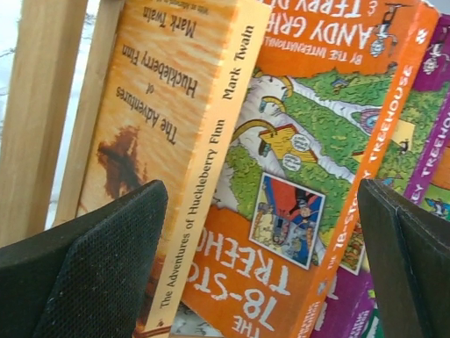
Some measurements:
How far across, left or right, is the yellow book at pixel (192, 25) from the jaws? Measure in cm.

That's 3.2 centimetres to the left.

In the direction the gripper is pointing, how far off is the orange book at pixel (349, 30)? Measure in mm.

Looks like 67 millimetres.

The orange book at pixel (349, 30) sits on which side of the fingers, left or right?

right

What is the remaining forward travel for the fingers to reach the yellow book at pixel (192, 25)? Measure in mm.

Roughly 70 millimetres.

